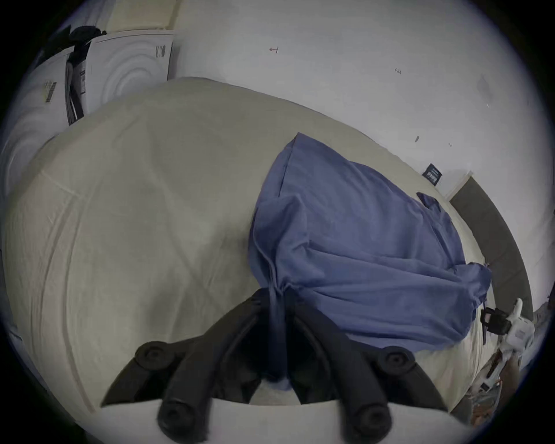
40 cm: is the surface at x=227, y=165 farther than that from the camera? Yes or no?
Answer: No
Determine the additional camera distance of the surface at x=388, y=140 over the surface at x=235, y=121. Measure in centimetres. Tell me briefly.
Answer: Around 48.5 cm, I think.
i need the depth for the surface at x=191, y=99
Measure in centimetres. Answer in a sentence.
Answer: It's roughly 33.2 cm from the lens.
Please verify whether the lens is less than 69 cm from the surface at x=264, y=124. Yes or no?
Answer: Yes
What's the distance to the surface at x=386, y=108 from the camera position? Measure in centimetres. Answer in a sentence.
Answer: The surface at x=386, y=108 sits about 63.7 cm away.
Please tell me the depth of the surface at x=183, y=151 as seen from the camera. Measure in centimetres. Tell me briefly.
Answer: Roughly 18.2 cm from the viewpoint.
